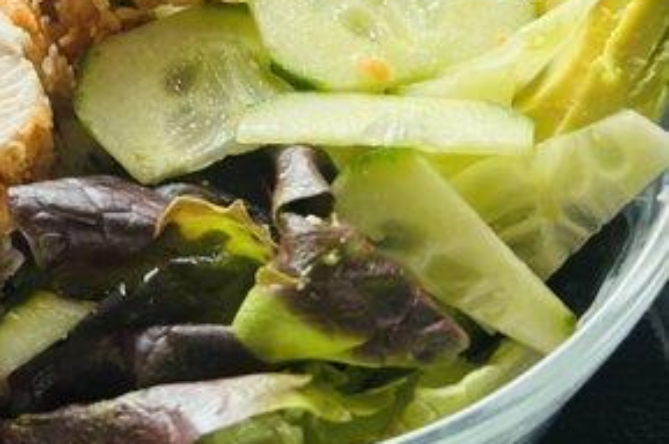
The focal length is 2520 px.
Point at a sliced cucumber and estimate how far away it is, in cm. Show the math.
Position in the image: (387, 123)
Opposite edges: (241, 119), (531, 128)
Apparent size = sqrt((531 - 241)^2 + (128 - 119)^2) = 290 px
Real size ≈ 4.4 cm
Depth = focal length * real size / apparent size = 2520 * 4.4 / 290 = 38.2 cm
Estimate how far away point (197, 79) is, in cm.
39.9
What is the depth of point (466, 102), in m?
0.385
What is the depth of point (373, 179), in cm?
37.8
